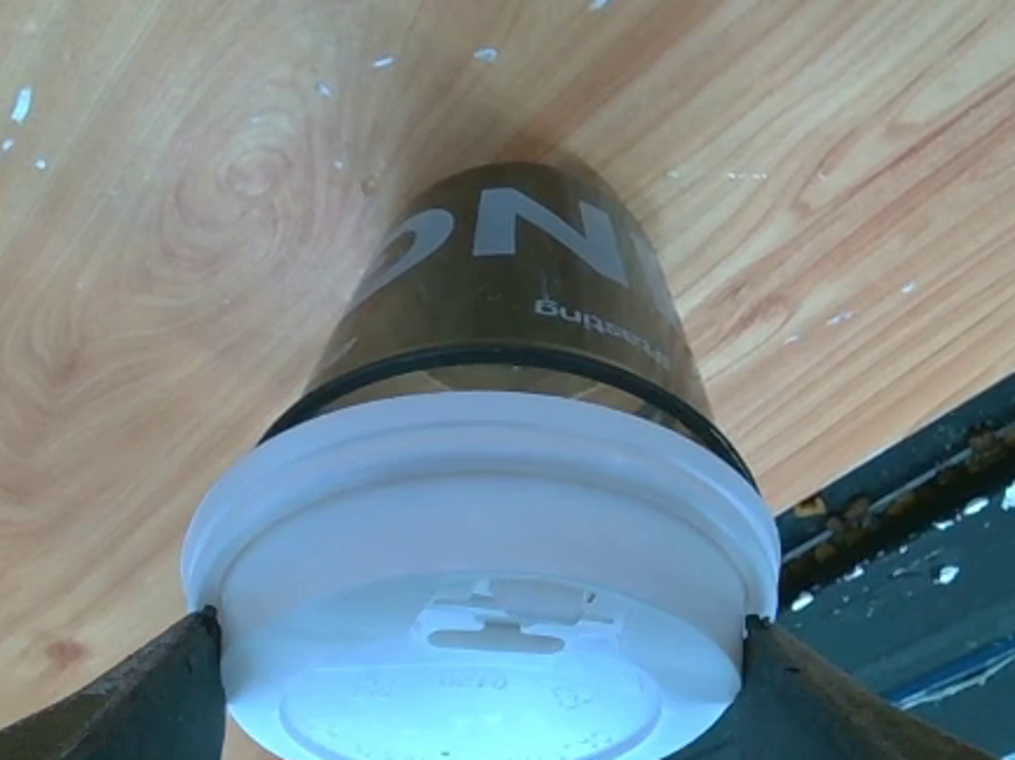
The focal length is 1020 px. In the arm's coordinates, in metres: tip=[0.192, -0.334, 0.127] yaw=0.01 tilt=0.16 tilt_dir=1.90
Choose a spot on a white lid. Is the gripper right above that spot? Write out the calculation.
White lid: pixel (479, 561)
Going straight down, the gripper lands at: (484, 633)
Gap right in the picture ≈ 0.000 m
Gap up in the picture ≈ 0.029 m
Picture right, in the arm's axes = (cos(yaw), sin(yaw)) = (cos(0.01), sin(0.01)) = (1.000, 0.010)
Picture up, in the arm's axes = (-sin(yaw), cos(yaw)) = (-0.010, 1.000)
Move = gap right × picture right + gap up × picture up = 0.000 × (1.000, 0.010) + 0.029 × (-0.010, 1.000) = (0.000, 0.029) m
Target = tip + move = (0.192, -0.334) + (0.000, 0.029) = (0.192, -0.305) m
Length of the move = √(0.000² + 0.029²) = 0.029 m
Lined up (within 0.02 m)? 0.029 ≥ 0.02, so no
